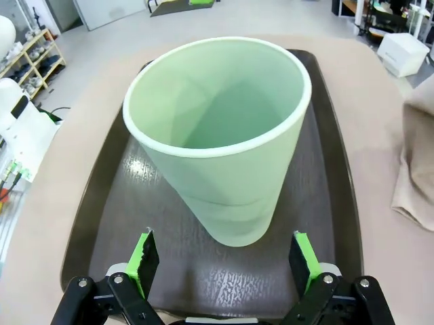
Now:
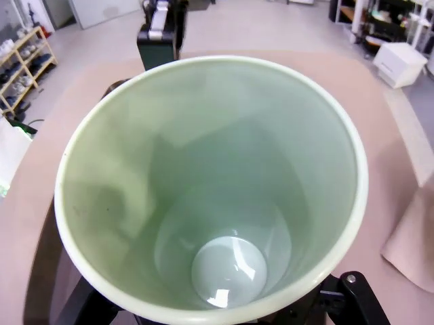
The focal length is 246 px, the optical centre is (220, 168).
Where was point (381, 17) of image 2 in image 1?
[383, 9]
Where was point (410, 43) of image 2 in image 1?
[412, 34]
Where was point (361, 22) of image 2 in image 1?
[363, 14]
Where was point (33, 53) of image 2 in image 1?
[42, 55]
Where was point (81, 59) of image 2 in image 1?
[89, 59]
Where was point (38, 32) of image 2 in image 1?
[45, 34]
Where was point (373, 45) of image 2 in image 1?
[376, 36]
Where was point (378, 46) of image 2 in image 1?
[381, 37]
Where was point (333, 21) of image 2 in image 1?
[336, 14]
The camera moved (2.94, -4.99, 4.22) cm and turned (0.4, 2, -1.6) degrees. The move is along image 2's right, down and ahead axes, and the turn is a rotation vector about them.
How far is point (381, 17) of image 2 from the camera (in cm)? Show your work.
Match in image 1: (383, 9)
Lens distortion: too large to triangulate
Depth by eye ≈ 156.0 cm
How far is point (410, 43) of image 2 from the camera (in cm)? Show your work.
Match in image 1: (412, 34)
Lens distortion: too large to triangulate
Depth by eye ≈ 166.9 cm
